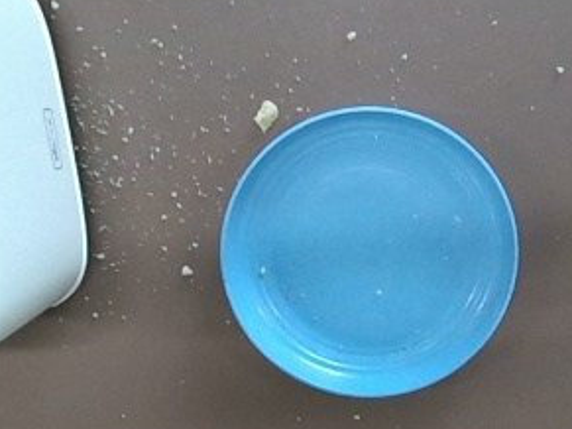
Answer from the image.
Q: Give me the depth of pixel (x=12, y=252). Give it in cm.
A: 42.3 cm
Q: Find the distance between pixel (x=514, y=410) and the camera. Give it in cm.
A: 53.8 cm
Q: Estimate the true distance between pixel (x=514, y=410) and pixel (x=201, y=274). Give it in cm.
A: 24.8 cm
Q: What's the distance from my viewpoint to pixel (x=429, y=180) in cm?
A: 50.8 cm
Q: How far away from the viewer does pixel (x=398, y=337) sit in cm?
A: 53.2 cm
